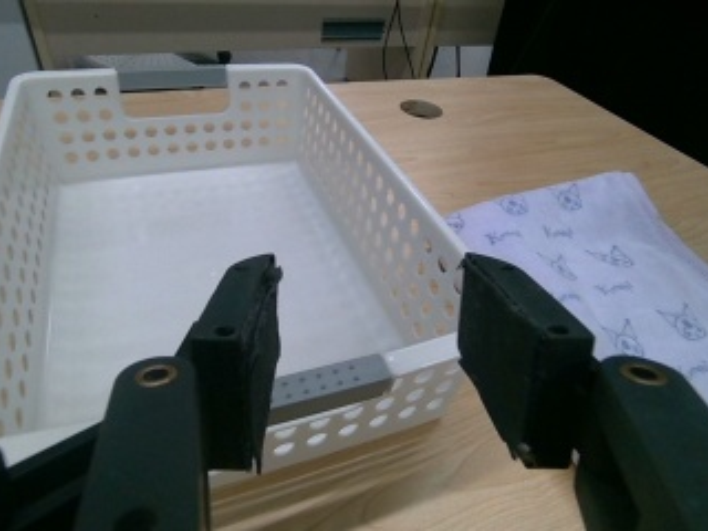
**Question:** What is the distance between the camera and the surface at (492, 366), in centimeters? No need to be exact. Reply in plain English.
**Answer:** Seen from the camera, the surface at (492, 366) lies at a depth of 9 cm.

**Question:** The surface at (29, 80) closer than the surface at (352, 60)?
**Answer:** yes

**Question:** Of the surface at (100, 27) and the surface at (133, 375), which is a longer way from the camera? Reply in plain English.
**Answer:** Of the surface at (100, 27) and the surface at (133, 375), the one sitting further away is the surface at (100, 27).

